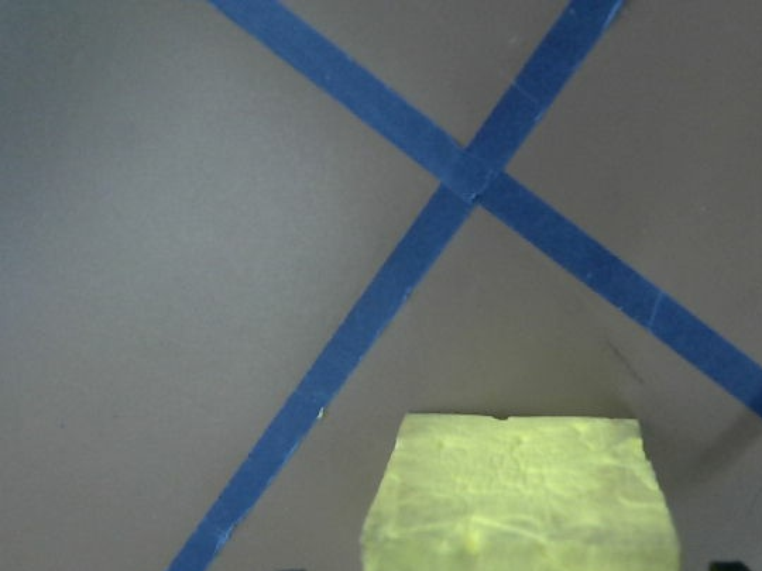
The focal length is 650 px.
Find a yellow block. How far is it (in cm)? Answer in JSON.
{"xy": [515, 542], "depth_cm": 11.9}
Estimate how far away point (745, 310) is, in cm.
15.9
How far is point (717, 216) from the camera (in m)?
0.15
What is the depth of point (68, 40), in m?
0.16
